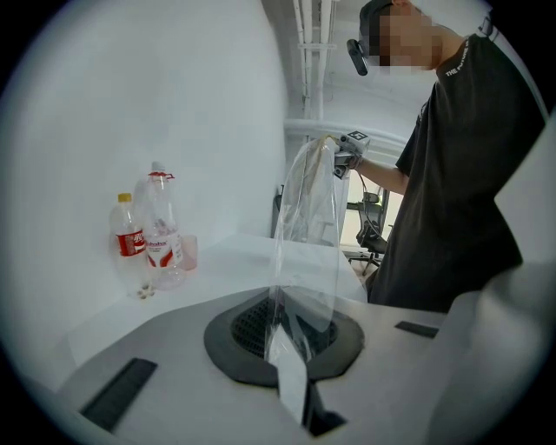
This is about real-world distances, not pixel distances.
distance from pixel <207, 199> to pixel <359, 240> is roughly 2.176 m
distance from pixel <270, 132> to pixel <184, 135> is roughly 1.022 m
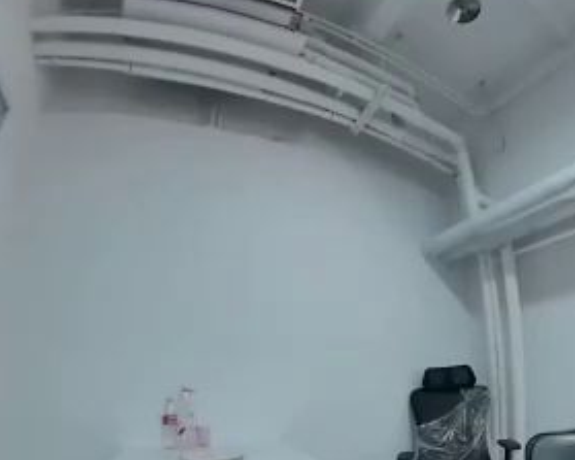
distance from pixel <522, 256> to pixel <371, 62> is roughly 1.768 m
distance from pixel <495, 285> to pixel <398, 341> is roughly 0.855 m
